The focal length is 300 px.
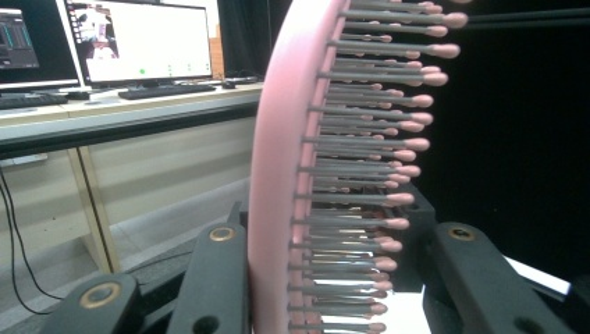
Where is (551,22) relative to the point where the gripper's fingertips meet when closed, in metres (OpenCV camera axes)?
(0.671, -0.390, 0.684)

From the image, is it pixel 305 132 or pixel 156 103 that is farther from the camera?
pixel 156 103

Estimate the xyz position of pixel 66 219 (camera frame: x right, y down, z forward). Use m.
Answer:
(-0.858, 0.195, 1.120)

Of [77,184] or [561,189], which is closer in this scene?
[561,189]

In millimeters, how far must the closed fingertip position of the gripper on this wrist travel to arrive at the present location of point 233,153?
1526

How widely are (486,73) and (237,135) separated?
1.117 m

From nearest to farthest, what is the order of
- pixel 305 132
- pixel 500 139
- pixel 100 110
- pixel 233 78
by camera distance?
pixel 305 132, pixel 500 139, pixel 100 110, pixel 233 78

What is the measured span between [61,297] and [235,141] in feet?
3.210

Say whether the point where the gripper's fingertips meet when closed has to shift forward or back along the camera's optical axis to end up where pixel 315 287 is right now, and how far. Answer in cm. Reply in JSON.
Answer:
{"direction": "back", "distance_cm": 4.2}

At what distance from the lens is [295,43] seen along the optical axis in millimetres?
62

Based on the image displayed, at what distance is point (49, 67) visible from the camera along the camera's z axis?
1224mm

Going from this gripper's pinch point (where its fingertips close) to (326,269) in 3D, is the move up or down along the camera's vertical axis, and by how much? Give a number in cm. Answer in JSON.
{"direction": "down", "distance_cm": 1.7}

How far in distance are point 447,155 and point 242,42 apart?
4.648ft

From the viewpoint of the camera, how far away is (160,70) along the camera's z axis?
148.4 centimetres

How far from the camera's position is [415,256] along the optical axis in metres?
0.081

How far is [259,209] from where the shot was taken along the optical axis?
0.064 metres

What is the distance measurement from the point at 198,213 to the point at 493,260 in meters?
1.686

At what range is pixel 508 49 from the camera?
35.04 inches

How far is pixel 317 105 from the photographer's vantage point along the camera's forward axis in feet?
0.219

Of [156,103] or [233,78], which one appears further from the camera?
[233,78]

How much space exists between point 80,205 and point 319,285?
1356mm

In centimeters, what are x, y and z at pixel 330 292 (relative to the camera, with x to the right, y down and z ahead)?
(0.8, 3.1, 7.3)

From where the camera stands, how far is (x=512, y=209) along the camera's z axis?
96.6 centimetres

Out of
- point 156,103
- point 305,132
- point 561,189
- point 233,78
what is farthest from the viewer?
point 233,78

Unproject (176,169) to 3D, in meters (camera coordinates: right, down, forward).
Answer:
(-0.552, 0.009, 1.394)

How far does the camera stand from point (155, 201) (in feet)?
4.489

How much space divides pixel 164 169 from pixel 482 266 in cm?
144.0
